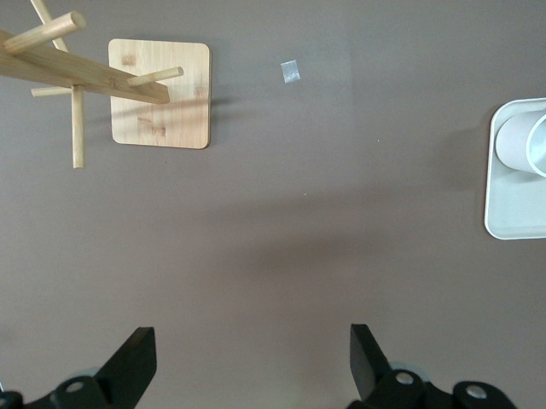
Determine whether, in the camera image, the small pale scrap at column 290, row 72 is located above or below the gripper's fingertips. above
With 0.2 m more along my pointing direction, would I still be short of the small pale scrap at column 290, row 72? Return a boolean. true
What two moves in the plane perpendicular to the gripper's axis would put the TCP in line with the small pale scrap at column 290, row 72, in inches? 1.3 right / 9.5 up
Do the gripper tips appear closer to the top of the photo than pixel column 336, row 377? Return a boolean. true
